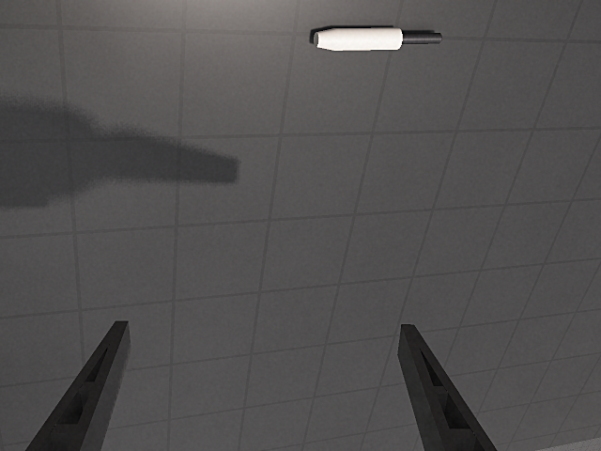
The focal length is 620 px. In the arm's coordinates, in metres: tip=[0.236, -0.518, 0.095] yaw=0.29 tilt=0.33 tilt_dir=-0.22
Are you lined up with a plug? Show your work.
Plug: at (371, 38)
Going straight down, the gripper lands at: (197, 166)
Gap right in the picture ≈ 0.063 m
Gap up in the picture ≈ 0.047 m
Picture right, in the arm's axes = (cos(yaw), sin(yaw)) = (cos(0.29), sin(0.29)) = (0.958, 0.286)
Picture up, in the arm's axes = (-sin(yaw), cos(yaw)) = (-0.286, 0.958)
Move = gap right × picture right + gap up × picture up = 0.063 × (0.958, 0.286) + 0.047 × (-0.286, 0.958) = (0.047, 0.063) m
New position = tip + move = (0.236, -0.518) + (0.047, 0.063) = (0.283, -0.455) m
Length of the move = √(0.047² + 0.063²) = 0.079 m
Lined up (within 0.02 m)? 0.079 ≥ 0.02, so no
